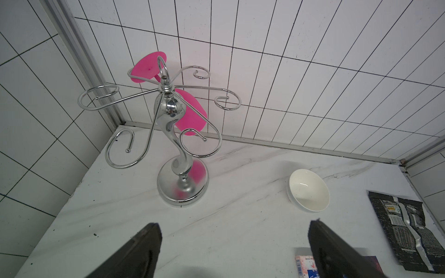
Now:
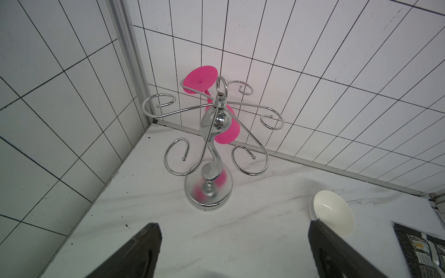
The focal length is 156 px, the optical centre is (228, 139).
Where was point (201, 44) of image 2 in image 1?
[154, 32]
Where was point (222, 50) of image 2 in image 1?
[177, 36]
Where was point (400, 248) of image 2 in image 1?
[375, 214]
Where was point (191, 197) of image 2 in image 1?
[165, 195]
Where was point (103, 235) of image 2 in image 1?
[68, 248]
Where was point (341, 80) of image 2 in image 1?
[302, 57]
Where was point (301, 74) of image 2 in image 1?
[262, 54]
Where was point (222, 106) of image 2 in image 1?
[169, 91]
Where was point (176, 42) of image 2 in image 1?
[126, 32]
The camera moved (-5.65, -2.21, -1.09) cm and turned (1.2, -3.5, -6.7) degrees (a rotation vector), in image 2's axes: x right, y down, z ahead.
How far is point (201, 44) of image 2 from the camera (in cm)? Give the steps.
Match in image 1: (154, 32)
Lens distortion: small, but non-square pixels can throw off triangulation
Depth ≈ 40.2 cm
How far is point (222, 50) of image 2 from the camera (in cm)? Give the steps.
Match in image 1: (177, 36)
Lens distortion: small, but non-square pixels can throw off triangulation
Depth ≈ 40.3 cm
